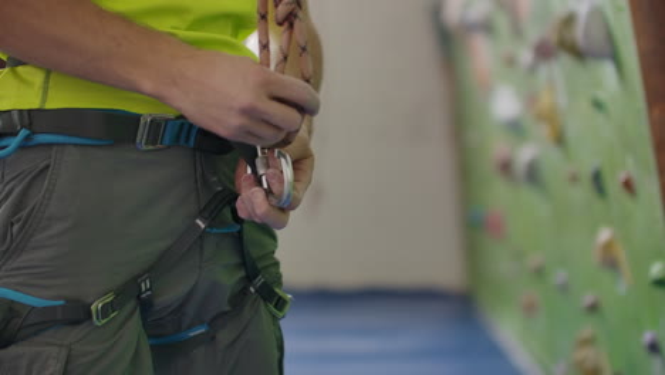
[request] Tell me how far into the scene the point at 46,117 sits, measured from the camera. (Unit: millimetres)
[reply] around 1407 mm
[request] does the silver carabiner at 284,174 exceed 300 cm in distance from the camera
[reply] nope
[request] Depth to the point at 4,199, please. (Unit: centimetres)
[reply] around 141.4 cm
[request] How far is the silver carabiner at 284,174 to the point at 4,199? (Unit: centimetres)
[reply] around 32.6 cm
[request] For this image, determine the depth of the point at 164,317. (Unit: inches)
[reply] around 58.5 in
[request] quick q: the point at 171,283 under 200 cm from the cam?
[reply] yep
